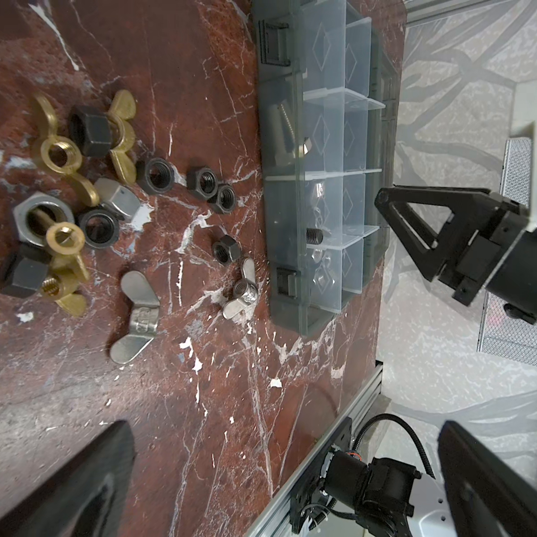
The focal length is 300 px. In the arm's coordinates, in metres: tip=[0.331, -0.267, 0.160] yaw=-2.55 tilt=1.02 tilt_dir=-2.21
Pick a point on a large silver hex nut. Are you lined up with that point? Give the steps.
Large silver hex nut: pixel (42, 219)
Where the gripper would land if lowered vertically: (75, 336)
Error right in the image ≈ -0.013 m
Error up in the image ≈ 0.063 m
Image right, in the arm's axes = (cos(yaw), sin(yaw)) = (cos(-2.55), sin(-2.55)) = (-0.830, -0.558)
Image up, in the arm's axes = (-sin(yaw), cos(yaw)) = (0.558, -0.830)
Move = error right × image right + error up × image up = -0.013 × (-0.830, -0.558) + 0.063 × (0.558, -0.830) = (0.046, -0.045) m
Target = tip + move = (0.331, -0.267) + (0.046, -0.045) = (0.377, -0.312) m
Length of the move = √(0.046² + (-0.045)²) = 0.064 m
Lined up (within 0.02 m)? 0.064 ≥ 0.02, so no
